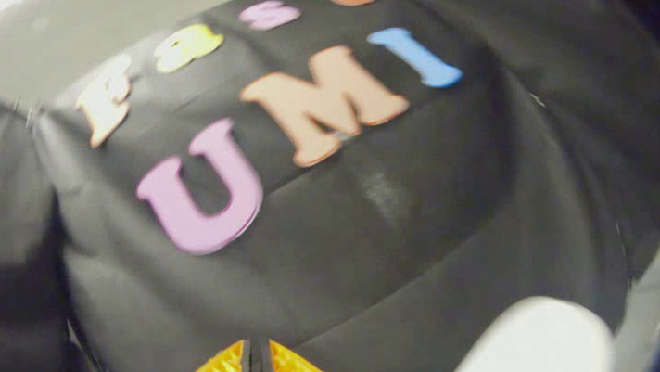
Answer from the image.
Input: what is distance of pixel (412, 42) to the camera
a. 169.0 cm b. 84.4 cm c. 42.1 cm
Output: b
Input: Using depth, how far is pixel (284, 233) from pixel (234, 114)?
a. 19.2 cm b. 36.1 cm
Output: b
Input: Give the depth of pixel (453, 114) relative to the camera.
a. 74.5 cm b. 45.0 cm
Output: a
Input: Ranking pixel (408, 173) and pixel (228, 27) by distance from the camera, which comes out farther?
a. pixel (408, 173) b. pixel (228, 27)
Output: b
